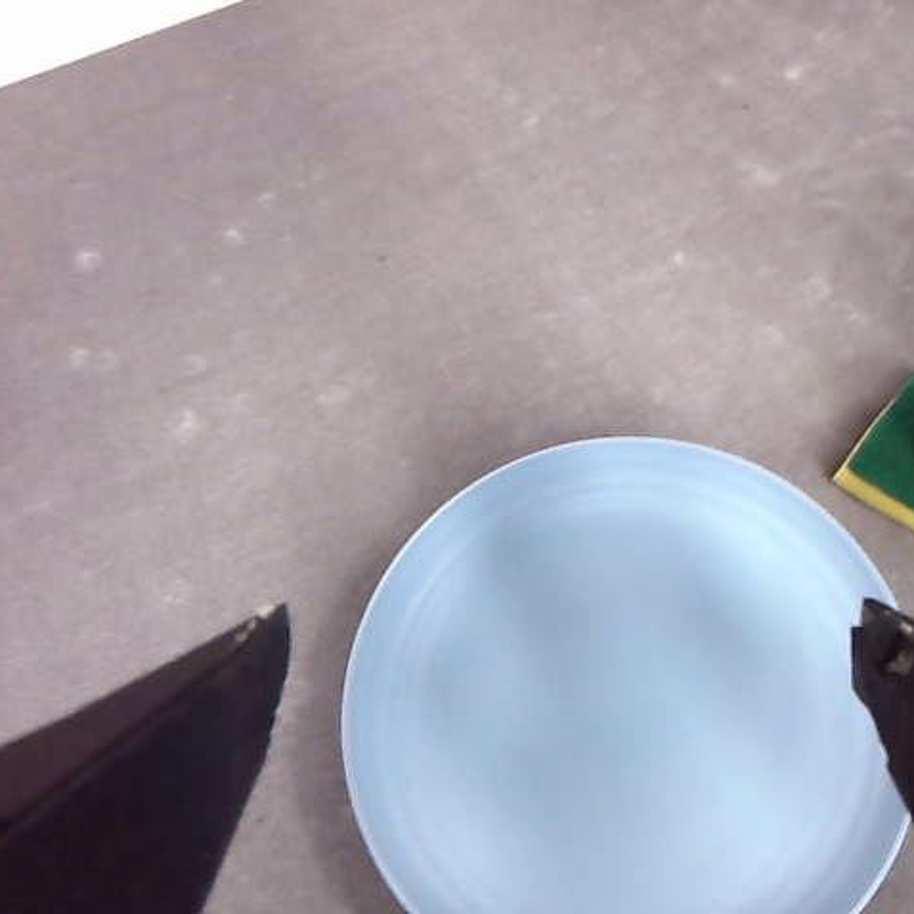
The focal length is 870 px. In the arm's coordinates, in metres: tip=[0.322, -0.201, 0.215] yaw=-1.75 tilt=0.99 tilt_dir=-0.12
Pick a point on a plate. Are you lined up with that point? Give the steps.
Plate: at (603, 714)
Spot straight below the gripper: (633, 880)
Error right in the image: about -0.008 m
Error up in the image: about 0.055 m
Image right, in the arm's axes = (cos(yaw), sin(yaw)) = (cos(-1.75), sin(-1.75)) = (-0.178, -0.984)
Image up, in the arm's axes = (-sin(yaw), cos(yaw)) = (0.984, -0.178)
Move = error right * image right + error up * image up = -0.008 * (-0.178, -0.984) + 0.055 * (0.984, -0.178) = (0.056, -0.002) m
New position = tip + move = (0.322, -0.201) + (0.056, -0.002) = (0.378, -0.203) m
Length of the move = sqrt(0.056^2 + (-0.002)^2) = 0.056 m
Lined up (within 0.02 m)? 0.056 >= 0.02, so no
